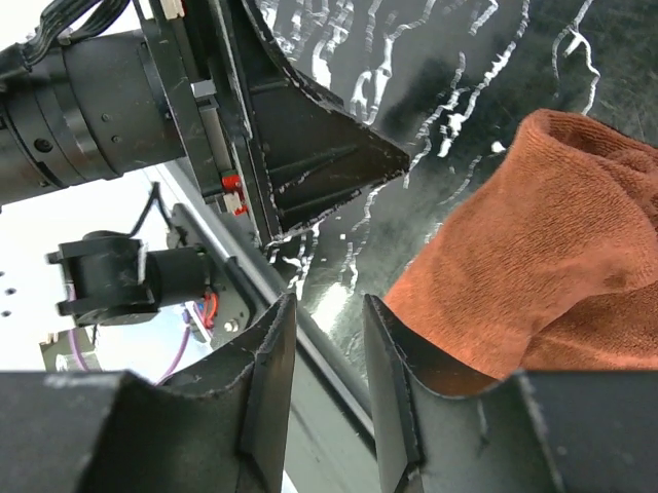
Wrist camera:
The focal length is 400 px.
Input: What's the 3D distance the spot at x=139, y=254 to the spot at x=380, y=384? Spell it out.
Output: Thirty-seven centimetres.
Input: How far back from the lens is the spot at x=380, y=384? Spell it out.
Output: Nine centimetres.
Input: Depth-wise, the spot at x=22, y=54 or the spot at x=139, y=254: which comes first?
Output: The spot at x=22, y=54.
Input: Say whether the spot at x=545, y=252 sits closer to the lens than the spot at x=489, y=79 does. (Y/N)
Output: Y.
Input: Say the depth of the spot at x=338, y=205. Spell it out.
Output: Nineteen centimetres.
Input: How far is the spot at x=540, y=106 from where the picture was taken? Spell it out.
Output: Twenty centimetres.
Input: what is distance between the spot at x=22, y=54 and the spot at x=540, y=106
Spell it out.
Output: Twenty-three centimetres.
